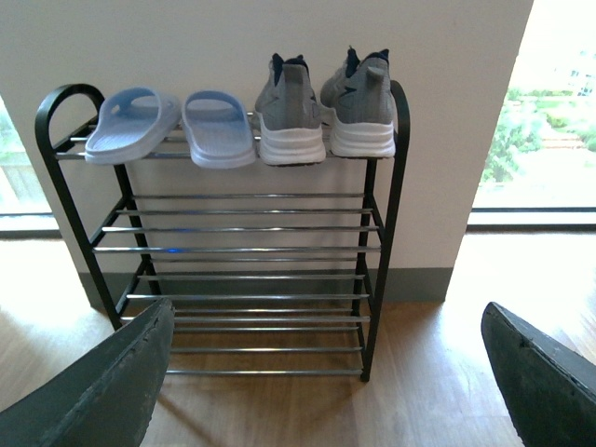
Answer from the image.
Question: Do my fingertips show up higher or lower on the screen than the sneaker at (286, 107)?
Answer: lower

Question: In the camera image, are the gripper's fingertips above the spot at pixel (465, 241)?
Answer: no

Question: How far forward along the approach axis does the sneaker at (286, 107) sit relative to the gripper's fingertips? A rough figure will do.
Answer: roughly 401 mm

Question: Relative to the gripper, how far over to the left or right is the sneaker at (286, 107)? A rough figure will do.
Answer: 24 mm left

